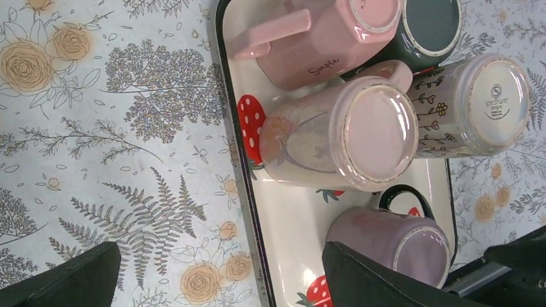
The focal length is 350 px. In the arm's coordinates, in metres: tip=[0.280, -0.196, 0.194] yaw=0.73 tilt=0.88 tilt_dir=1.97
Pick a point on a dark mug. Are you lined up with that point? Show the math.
Dark mug: at (427, 33)
Going straight down, the gripper lands at: (151, 211)
Error right in the picture ≈ 0.221 m
Error up in the picture ≈ 0.155 m
Picture right, in the arm's axes = (cos(yaw), sin(yaw)) = (cos(0.73), sin(0.73)) = (0.745, 0.667)
Picture up, in the arm's axes = (-sin(yaw), cos(yaw)) = (-0.667, 0.745)
Move = error right × picture right + error up × picture up = 0.221 × (0.745, 0.667) + 0.155 × (-0.667, 0.745) = (0.061, 0.263) m
Target = tip + move = (0.280, -0.196) + (0.061, 0.263) = (0.341, 0.067) m
Length of the move = √(0.061² + 0.263²) = 0.270 m
Lined up (within 0.02 m)? 0.270 ≥ 0.02, so no
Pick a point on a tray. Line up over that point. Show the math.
Tray: at (295, 212)
Going straight down, the gripper lands at: (151, 211)
Error right in the picture ≈ 0.146 m
Error up in the picture ≈ -0.006 m
Picture right, in the arm's axes = (cos(yaw), sin(yaw)) = (cos(0.73), sin(0.73)) = (0.745, 0.667)
Picture up, in the arm's axes = (-sin(yaw), cos(yaw)) = (-0.667, 0.745)
Move = error right × picture right + error up × picture up = 0.146 × (0.745, 0.667) + (-0.006) × (-0.667, 0.745) = (0.113, 0.093) m
Target = tip + move = (0.280, -0.196) + (0.113, 0.093) = (0.393, -0.103) m
Length of the move = √(0.113² + 0.093²) = 0.146 m
Lined up before the move (within 0.02 m)? 0.146 ≥ 0.02, so no
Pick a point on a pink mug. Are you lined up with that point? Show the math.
Pink mug: at (322, 36)
Going straight down, the gripper lands at: (151, 211)
Error right in the picture ≈ 0.111 m
Error up in the picture ≈ 0.134 m
Picture right, in the arm's axes = (cos(yaw), sin(yaw)) = (cos(0.73), sin(0.73)) = (0.745, 0.667)
Picture up, in the arm's axes = (-sin(yaw), cos(yaw)) = (-0.667, 0.745)
Move = error right × picture right + error up × picture up = 0.111 × (0.745, 0.667) + 0.134 × (-0.667, 0.745) = (-0.007, 0.174) m
Target = tip + move = (0.280, -0.196) + (-0.007, 0.174) = (0.273, -0.022) m
Length of the move = √((-0.007)² + 0.174²) = 0.174 m
Lined up (within 0.02 m)? 0.174 ≥ 0.02, so no
